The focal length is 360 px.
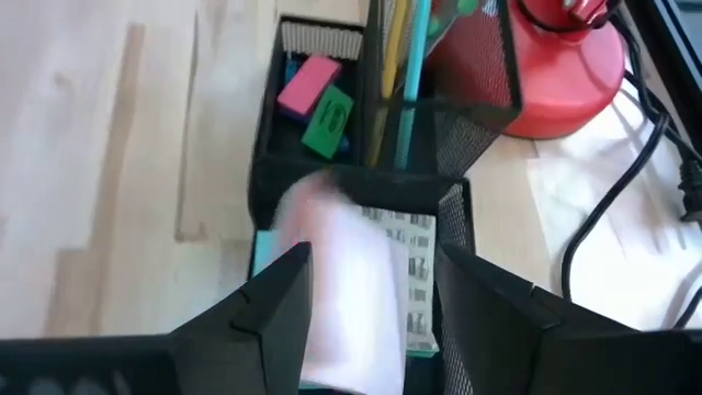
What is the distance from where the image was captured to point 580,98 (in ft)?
0.763

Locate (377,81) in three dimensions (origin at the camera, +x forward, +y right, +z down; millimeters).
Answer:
(178, 14, -56)

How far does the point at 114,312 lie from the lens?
18.0 cm

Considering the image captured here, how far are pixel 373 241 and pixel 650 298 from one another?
18.5cm

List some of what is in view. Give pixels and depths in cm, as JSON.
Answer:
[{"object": "pencil", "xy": [389, 55], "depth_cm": 17.5}, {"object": "teal pen", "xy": [416, 55], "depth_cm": 16.9}, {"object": "black organizer", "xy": [269, 165], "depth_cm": 16.6}]

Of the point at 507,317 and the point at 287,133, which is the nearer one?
the point at 507,317

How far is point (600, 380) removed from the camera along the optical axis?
0.161 feet

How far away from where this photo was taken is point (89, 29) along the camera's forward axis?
23.8 cm

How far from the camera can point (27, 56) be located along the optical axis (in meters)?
0.225

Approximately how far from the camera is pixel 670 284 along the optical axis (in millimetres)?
223

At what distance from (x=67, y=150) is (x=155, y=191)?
58mm

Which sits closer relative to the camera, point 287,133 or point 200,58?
point 287,133

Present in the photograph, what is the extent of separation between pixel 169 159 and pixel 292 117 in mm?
77

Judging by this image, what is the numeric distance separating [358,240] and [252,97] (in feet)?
0.425

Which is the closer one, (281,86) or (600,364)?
(600,364)

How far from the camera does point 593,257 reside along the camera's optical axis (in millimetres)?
223

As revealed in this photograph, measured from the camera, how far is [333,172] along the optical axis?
0.170 m

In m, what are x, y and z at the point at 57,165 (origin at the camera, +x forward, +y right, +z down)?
(0.203, -0.167, -0.017)
